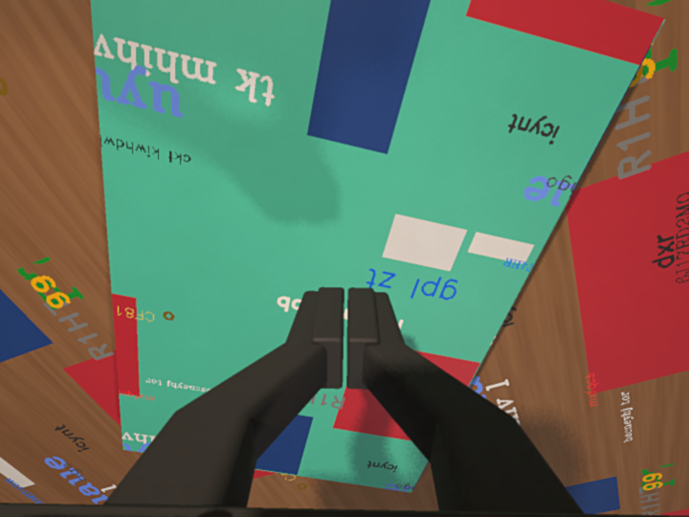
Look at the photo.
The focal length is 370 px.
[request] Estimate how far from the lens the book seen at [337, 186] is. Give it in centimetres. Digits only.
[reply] 11.1
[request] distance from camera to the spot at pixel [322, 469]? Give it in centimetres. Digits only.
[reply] 17.4
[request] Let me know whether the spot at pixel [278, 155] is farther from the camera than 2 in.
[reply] Yes.
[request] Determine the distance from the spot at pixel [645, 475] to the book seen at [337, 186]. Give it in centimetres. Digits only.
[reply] 22.1
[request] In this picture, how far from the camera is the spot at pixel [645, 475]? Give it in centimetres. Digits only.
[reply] 19.2
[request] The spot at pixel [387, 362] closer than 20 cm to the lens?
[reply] Yes.
